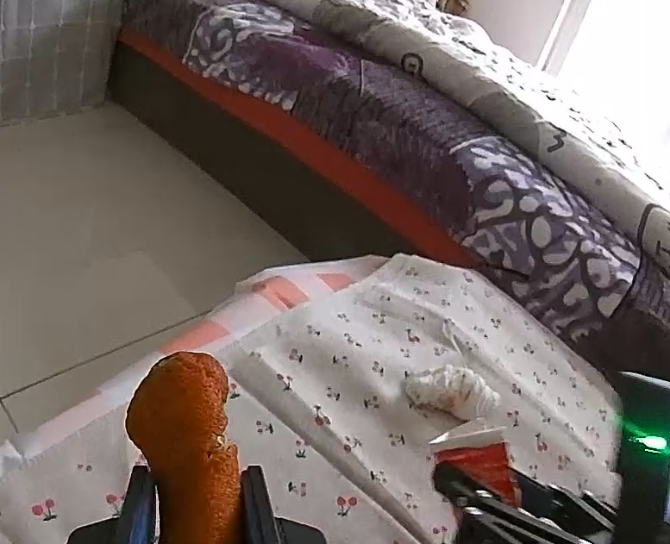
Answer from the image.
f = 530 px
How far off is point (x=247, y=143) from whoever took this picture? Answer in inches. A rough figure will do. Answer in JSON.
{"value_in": 38}
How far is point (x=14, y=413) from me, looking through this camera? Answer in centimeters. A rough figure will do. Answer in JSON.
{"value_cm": 53}
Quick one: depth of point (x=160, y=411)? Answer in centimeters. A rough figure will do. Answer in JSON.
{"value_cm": 11}
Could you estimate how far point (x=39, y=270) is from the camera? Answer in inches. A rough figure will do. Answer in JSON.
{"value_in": 28}
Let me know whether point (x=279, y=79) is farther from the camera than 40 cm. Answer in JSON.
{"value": true}
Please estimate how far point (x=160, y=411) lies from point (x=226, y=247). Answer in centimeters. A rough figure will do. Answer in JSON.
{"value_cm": 84}
